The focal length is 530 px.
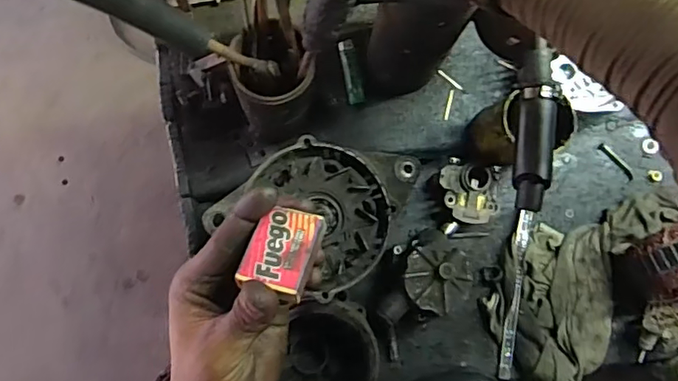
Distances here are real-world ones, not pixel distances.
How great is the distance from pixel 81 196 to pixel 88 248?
15.2cm

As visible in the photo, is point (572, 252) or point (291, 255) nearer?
point (291, 255)

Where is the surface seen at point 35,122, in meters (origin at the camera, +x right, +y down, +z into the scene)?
(-0.900, -0.201, 1.547)

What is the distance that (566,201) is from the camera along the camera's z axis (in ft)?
2.21

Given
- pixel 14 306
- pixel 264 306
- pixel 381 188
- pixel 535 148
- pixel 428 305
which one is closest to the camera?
pixel 264 306

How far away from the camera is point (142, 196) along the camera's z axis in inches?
62.30

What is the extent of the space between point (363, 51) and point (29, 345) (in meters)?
1.31

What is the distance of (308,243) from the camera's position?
0.30 m

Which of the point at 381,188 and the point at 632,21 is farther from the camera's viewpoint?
the point at 381,188

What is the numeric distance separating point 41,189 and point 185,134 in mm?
1072

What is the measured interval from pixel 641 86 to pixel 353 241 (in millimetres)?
237

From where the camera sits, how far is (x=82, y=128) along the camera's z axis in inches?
61.30

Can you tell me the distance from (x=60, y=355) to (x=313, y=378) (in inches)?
44.74

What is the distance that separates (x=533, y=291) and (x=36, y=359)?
4.471 feet

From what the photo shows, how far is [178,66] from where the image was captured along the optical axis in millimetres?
656

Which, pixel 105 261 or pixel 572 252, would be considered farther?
pixel 105 261

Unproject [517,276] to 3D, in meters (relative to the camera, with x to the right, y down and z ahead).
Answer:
(0.212, 0.102, 0.644)

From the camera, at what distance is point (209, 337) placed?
0.996 feet

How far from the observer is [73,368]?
145.3 centimetres

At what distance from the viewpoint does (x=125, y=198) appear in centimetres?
155.6

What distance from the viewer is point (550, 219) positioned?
66.5 cm

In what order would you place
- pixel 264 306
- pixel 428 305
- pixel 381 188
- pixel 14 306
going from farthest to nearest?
pixel 14 306, pixel 428 305, pixel 381 188, pixel 264 306

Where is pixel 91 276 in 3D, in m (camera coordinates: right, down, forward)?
(-0.706, 0.245, 1.488)
